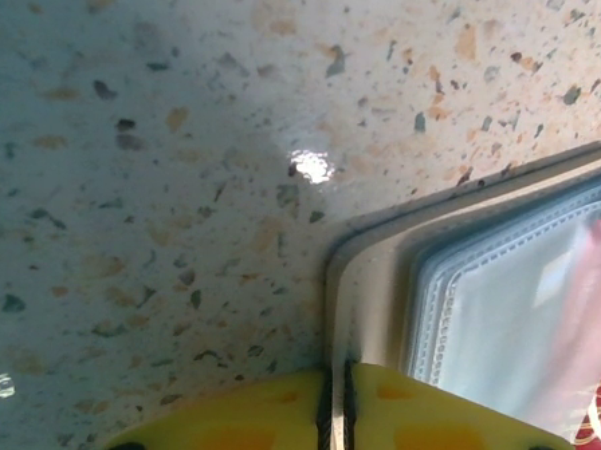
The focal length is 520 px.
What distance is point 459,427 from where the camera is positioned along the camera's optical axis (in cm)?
6.8

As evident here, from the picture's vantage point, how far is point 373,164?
0.070 m

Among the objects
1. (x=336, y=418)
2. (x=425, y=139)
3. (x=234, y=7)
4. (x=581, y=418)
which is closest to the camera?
(x=234, y=7)

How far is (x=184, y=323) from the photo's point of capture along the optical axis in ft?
0.234

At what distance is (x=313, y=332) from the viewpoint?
85 millimetres

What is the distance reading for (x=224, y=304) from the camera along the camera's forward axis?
0.238ft

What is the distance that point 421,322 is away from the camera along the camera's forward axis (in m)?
0.085

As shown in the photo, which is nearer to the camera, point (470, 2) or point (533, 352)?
point (470, 2)

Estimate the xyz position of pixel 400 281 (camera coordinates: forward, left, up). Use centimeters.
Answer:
(8.4, -1.6, -0.9)

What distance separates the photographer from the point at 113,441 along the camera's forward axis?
0.215ft

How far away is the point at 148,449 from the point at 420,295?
44 millimetres

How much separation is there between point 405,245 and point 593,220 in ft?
0.123

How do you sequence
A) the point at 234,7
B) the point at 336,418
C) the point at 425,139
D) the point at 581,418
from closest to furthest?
the point at 234,7
the point at 425,139
the point at 336,418
the point at 581,418

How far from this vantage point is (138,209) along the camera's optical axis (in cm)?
5.9

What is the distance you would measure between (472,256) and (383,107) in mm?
30

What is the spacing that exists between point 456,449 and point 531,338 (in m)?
0.045

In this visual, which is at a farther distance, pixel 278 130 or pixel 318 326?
pixel 318 326

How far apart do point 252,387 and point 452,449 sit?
0.031 metres

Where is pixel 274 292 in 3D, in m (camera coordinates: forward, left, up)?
(0.076, 0.004, -0.010)

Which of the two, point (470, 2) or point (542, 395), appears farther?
point (542, 395)

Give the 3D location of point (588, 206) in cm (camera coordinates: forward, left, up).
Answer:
(8.8, -5.0, 0.3)

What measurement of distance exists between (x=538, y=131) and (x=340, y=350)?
4.8cm

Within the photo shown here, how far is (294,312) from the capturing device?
8.0cm
